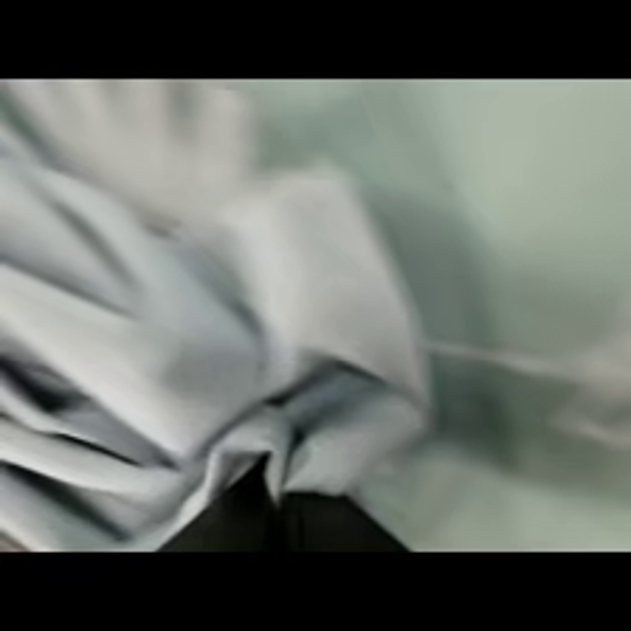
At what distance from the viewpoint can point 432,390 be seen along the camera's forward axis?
142mm

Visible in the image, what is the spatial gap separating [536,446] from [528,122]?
0.066 meters

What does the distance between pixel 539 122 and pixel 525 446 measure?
67 mm

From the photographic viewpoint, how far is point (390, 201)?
0.122m

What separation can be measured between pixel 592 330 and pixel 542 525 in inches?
2.11

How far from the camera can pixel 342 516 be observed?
14.6cm

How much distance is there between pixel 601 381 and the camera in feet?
0.383

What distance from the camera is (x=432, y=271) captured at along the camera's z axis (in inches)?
4.92

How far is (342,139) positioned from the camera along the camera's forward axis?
121mm

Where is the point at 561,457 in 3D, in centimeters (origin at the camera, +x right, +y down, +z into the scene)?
(5.9, 2.2, 13.1)

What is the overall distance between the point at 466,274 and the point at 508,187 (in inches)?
0.76

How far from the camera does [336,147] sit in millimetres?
122

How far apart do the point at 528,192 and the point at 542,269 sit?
0.014m

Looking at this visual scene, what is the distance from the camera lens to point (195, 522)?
5.66 inches

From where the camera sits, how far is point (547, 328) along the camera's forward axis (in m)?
0.117

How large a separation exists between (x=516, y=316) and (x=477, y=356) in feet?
0.043

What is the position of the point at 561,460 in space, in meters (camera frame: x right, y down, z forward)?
(0.059, 0.022, 0.132)

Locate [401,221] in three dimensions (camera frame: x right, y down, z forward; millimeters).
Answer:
(24, -25, 123)
